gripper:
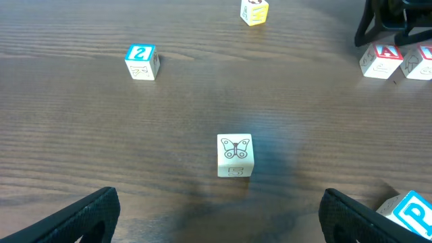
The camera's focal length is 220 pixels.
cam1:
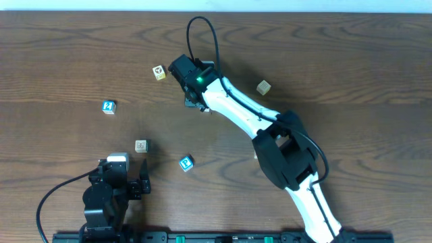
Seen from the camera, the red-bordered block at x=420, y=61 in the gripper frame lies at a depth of 0.254 m.
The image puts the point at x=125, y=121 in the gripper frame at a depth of 0.240 m.
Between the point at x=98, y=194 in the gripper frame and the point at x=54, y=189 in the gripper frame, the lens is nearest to the point at x=98, y=194 in the gripper frame.
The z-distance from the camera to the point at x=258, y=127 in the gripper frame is 0.235 m.
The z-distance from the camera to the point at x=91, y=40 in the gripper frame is 0.319 m.
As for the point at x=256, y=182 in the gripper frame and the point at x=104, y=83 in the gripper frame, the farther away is the point at x=104, y=83 in the gripper frame.
